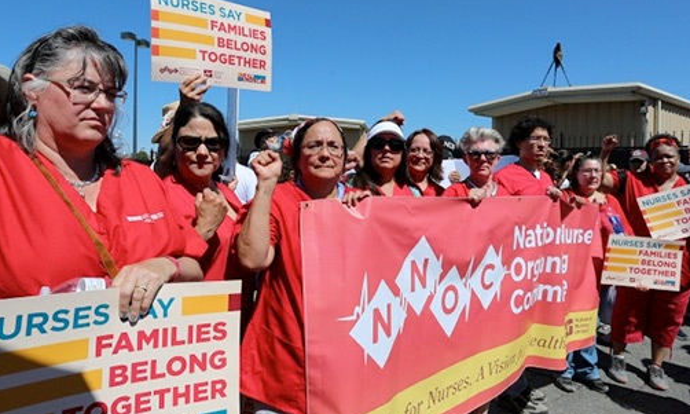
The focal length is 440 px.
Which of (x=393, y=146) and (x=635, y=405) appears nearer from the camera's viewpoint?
(x=393, y=146)

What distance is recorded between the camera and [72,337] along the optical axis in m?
1.09

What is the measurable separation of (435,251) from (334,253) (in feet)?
2.32

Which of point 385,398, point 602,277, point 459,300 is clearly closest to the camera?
point 385,398

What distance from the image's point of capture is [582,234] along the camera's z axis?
3322 millimetres

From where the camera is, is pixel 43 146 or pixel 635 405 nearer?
pixel 43 146

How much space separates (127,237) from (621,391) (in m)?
4.32

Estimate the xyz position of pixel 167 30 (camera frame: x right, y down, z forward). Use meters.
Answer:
(-1.16, -1.14, 2.80)

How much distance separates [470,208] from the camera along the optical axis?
2.52m

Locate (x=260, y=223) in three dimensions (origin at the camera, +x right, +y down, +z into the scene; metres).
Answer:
(-0.33, 0.06, 1.67)

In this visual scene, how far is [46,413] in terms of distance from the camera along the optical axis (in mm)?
1069

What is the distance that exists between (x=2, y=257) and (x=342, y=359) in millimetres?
1202

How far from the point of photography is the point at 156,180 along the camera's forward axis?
156cm

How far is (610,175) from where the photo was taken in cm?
425

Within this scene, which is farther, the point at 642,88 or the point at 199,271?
the point at 642,88

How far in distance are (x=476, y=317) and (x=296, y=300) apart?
123 centimetres

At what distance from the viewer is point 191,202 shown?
209cm

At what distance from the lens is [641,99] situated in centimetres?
1295

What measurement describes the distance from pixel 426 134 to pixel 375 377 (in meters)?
1.91

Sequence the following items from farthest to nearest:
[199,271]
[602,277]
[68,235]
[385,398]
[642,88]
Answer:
[642,88], [602,277], [385,398], [199,271], [68,235]

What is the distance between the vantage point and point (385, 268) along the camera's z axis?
2001mm

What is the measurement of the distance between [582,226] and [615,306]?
1.35 m

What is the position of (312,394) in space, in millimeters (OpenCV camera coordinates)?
(-127, 723, 1684)
